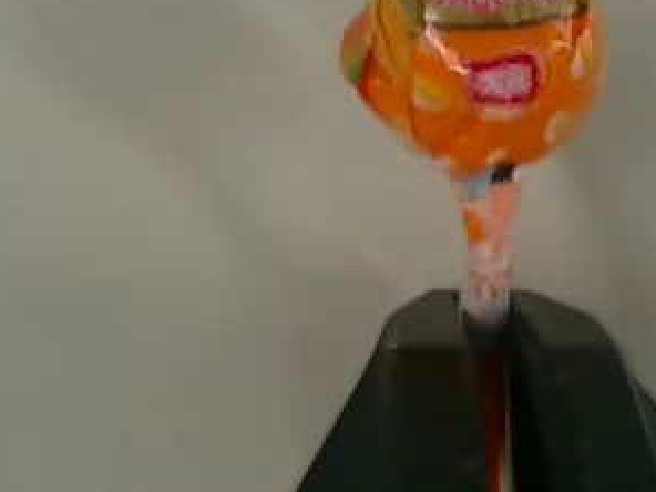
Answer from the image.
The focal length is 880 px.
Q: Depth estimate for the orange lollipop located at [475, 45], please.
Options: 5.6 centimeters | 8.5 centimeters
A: 8.5 centimeters
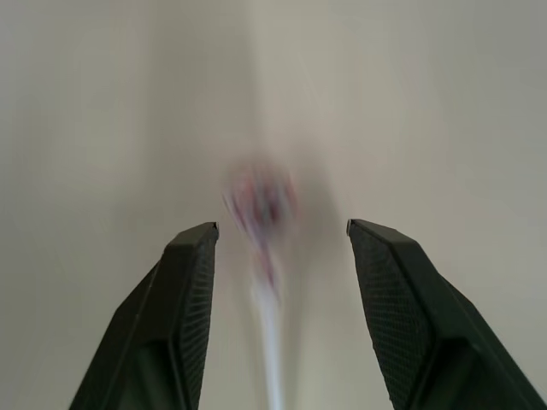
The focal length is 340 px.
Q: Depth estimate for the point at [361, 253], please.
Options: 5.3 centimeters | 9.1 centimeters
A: 9.1 centimeters
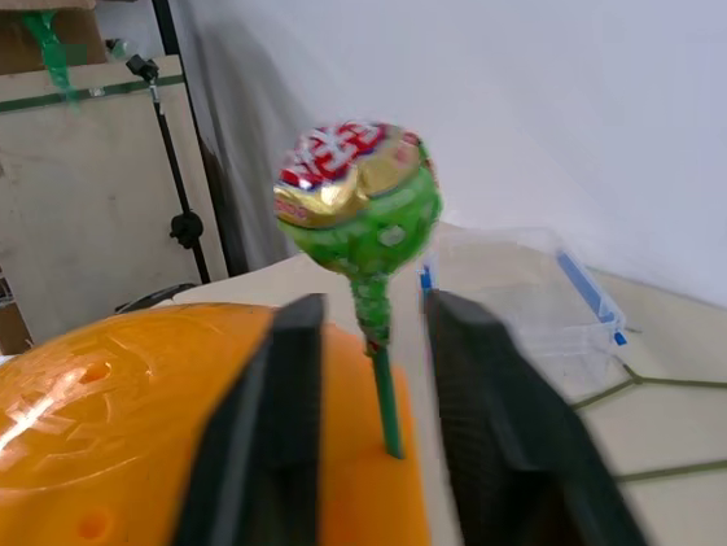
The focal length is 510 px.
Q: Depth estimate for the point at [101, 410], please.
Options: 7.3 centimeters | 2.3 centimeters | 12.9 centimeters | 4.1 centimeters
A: 12.9 centimeters
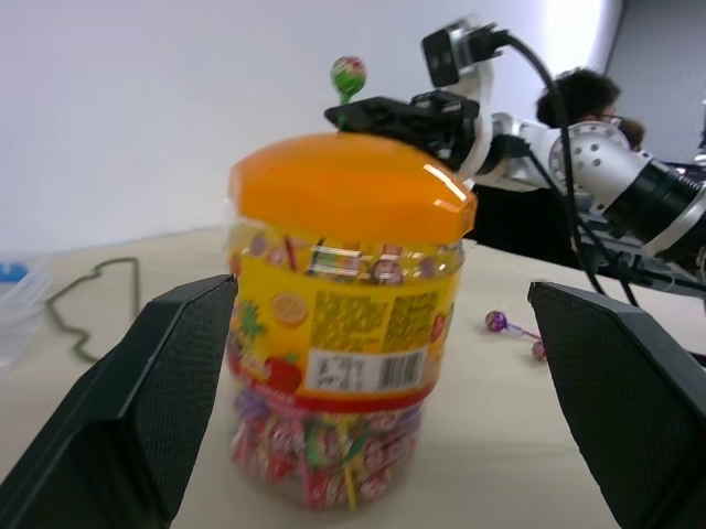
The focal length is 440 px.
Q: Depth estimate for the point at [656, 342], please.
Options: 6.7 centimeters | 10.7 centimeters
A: 6.7 centimeters
